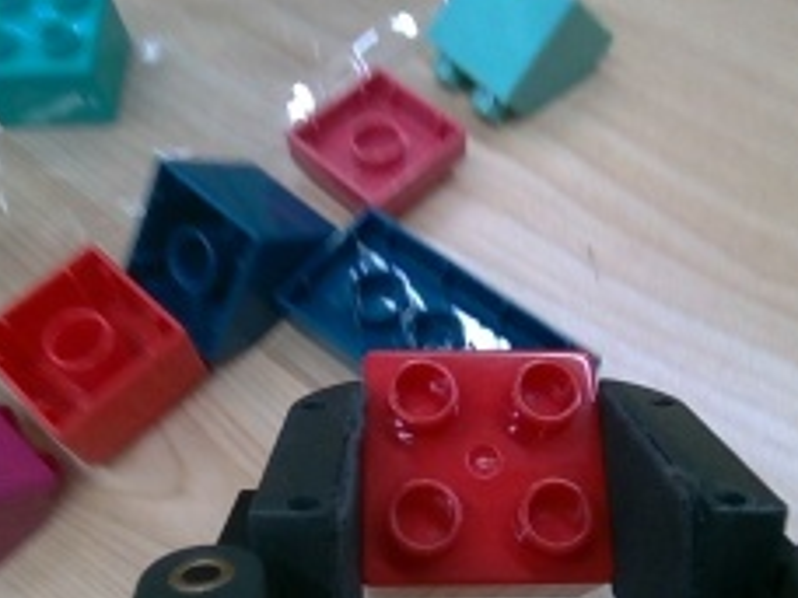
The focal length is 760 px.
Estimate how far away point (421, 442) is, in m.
0.102
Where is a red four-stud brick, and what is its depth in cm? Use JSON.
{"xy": [481, 477], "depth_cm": 9.9}
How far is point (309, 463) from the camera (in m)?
0.081
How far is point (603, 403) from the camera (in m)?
0.100
